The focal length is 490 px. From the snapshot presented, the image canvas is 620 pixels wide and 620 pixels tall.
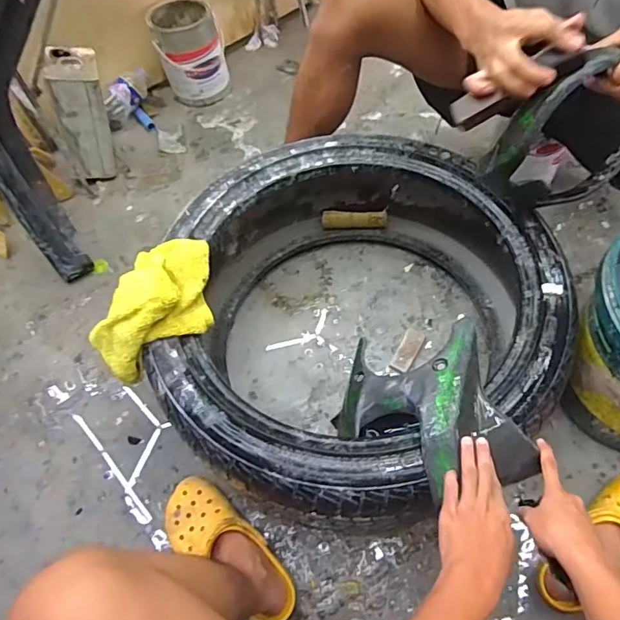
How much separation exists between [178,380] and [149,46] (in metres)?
1.12

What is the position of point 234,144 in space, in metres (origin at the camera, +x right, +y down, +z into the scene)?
(-0.193, -0.435, 1.325)

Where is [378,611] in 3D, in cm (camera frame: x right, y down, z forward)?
(10.7, 46.2, 71.9)

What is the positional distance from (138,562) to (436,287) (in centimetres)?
79.3

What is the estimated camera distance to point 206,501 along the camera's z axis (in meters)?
0.79

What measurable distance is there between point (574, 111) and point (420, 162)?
12.56 inches

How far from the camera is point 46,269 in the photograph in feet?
3.87

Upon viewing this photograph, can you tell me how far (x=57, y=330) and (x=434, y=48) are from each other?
0.93 metres

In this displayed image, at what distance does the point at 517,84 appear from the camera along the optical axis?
591mm

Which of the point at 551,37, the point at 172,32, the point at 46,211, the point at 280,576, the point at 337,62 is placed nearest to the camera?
the point at 551,37

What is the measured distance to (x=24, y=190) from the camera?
1.01 meters

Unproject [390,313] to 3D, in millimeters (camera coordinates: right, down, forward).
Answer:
(173, 10, 1002)

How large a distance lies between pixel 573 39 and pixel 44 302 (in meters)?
1.10

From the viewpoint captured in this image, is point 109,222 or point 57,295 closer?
point 57,295

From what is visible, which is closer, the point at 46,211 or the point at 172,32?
the point at 46,211

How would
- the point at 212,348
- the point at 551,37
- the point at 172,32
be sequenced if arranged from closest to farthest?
1. the point at 551,37
2. the point at 212,348
3. the point at 172,32

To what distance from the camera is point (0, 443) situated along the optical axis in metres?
0.95

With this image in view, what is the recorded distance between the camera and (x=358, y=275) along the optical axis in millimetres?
1060

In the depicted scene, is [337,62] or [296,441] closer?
[296,441]

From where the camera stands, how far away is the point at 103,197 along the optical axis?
1.28 metres

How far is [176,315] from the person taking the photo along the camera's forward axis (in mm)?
724

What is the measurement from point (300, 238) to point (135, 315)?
0.48 metres

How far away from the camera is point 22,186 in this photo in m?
1.01
